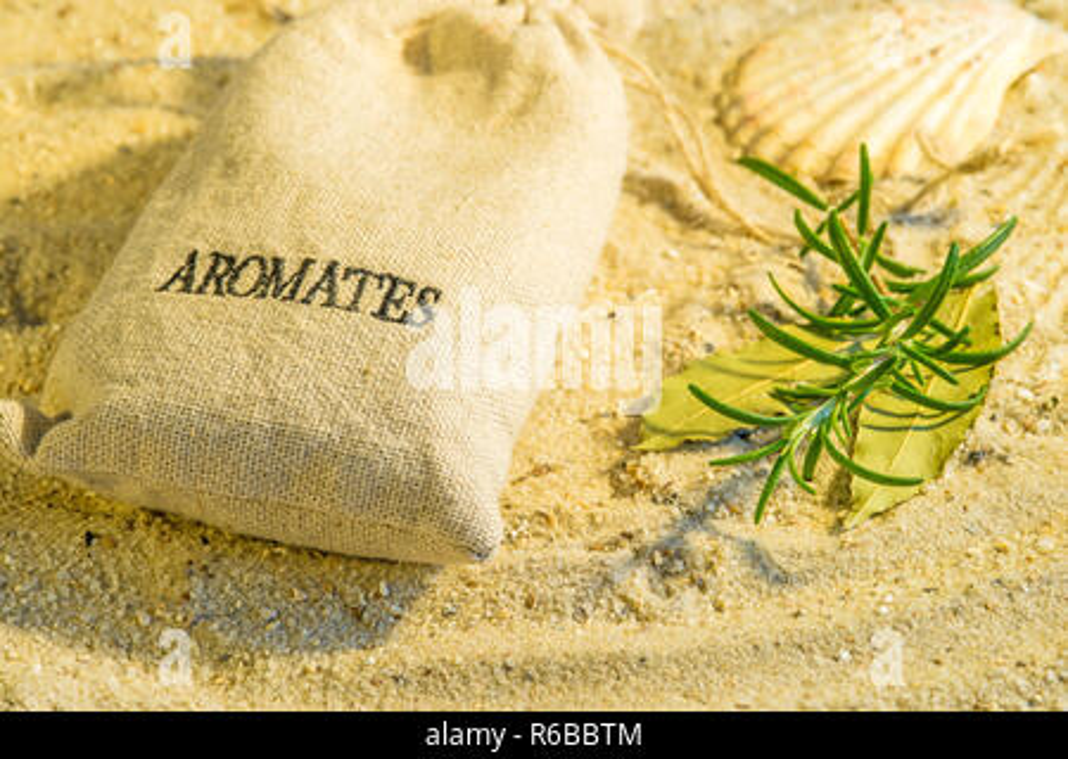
### Work out how far the green bay leaf at [922, 425] is from pixel [739, 577]. I need it in centimeters. Return JSON.
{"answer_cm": 4.9}

### Looking at this photo, what's the depth of the rosemary sprig at [860, 335]? I need it in centimeters. Return JSON.
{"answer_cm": 31.4}

### Tell me the distance between the camera and the green bay leaf at [922, 425]. I need it in centimeters. Return JSON.
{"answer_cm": 30.8}

### What's the range from the camera to pixel [687, 617]? I need it in centimeters. Return JSON.
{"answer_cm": 29.1}

### Depth to pixel [392, 463], please. I need it in centimeters. Return JSON.
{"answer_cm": 27.6}

### What depth does the camera see pixel [739, 577] at? I need it in centimeters. Return JSON.
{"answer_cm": 29.6}

